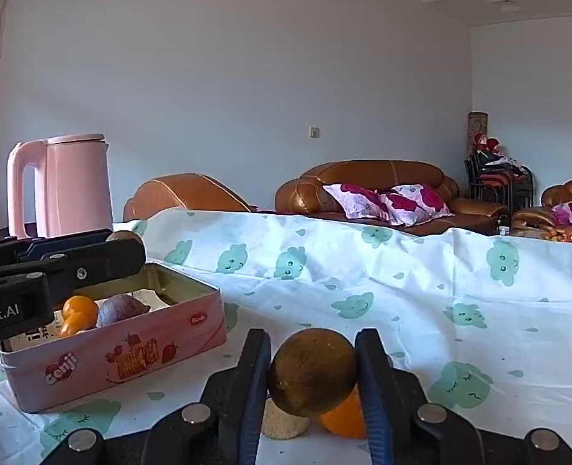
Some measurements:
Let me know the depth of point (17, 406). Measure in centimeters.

Its depth is about 21 cm.

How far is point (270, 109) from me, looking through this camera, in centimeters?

Somewhere near 292 cm.

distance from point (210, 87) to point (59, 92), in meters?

Just about 1.11 m.

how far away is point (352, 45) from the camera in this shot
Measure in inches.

The camera is 128 in from point (352, 45).

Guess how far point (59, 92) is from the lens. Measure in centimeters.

Somewhere near 207 cm.

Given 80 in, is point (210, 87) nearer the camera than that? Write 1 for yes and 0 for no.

0

